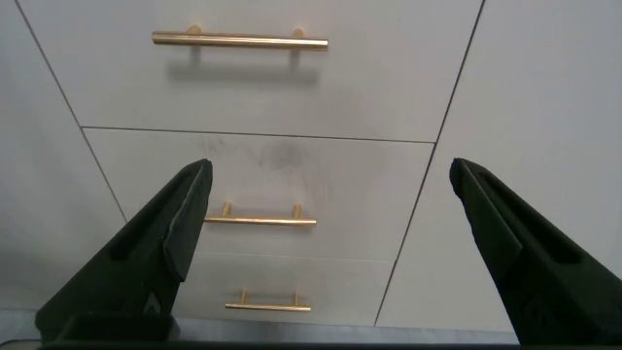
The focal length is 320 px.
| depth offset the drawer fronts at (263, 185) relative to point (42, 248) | -0.104 m |
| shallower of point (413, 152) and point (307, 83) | Point (307, 83) |
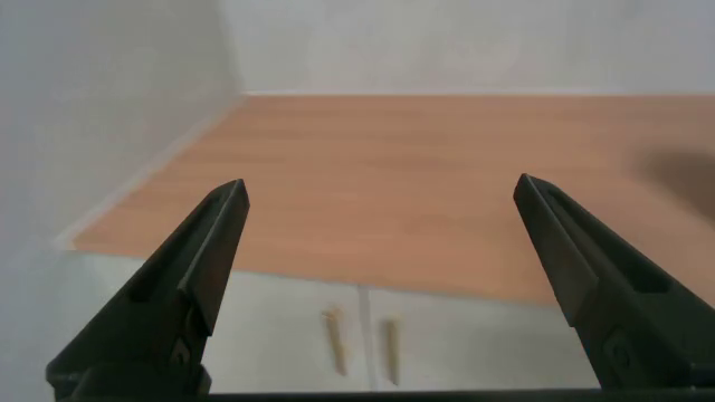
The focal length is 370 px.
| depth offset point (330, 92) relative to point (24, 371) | 0.442 m |
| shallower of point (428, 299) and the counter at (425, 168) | Point (428, 299) |
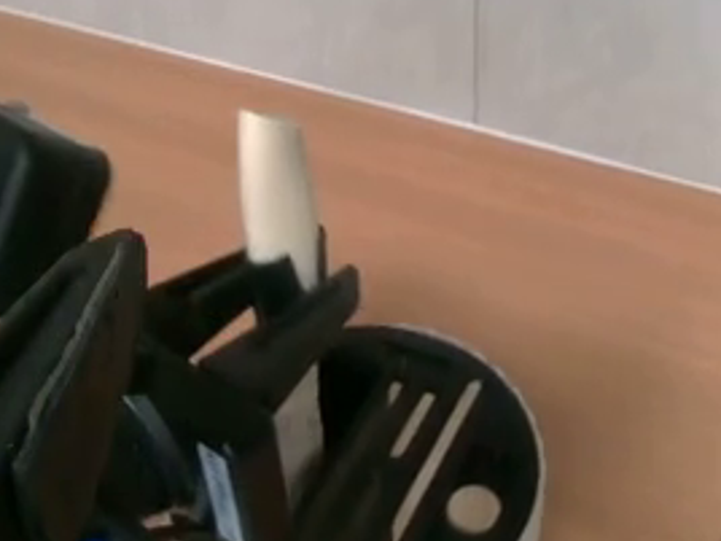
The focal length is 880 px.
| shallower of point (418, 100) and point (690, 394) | Point (690, 394) |
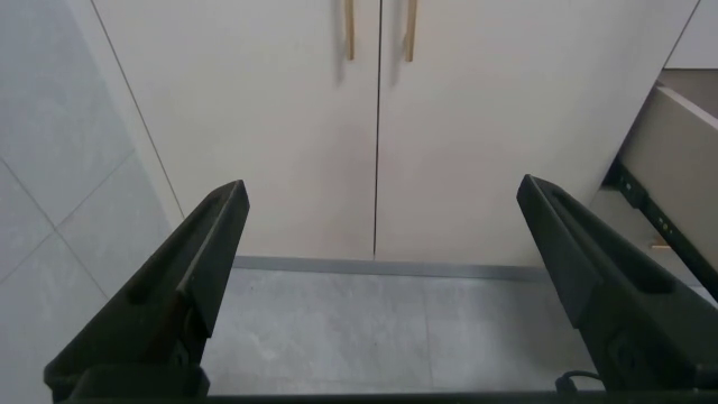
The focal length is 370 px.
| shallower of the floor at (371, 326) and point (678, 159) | Point (678, 159) |
